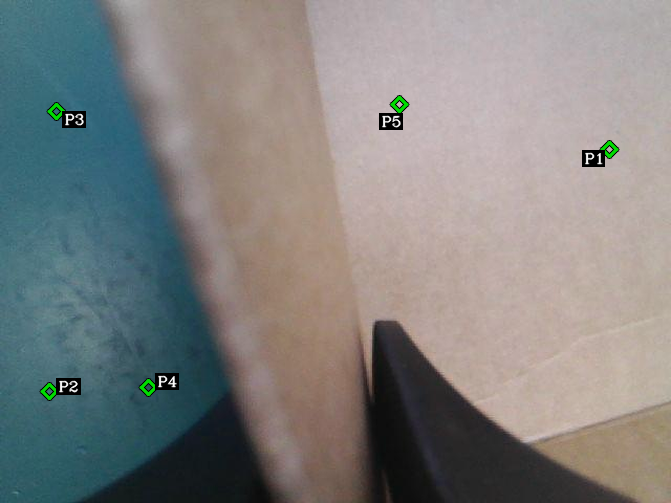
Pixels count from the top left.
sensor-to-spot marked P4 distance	17.6 cm.
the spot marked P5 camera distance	16.5 cm.
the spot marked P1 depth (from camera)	17.1 cm.
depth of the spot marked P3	15.6 cm.
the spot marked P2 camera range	17.5 cm.
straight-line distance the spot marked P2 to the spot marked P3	9.2 cm.
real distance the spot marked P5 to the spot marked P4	12.6 cm.
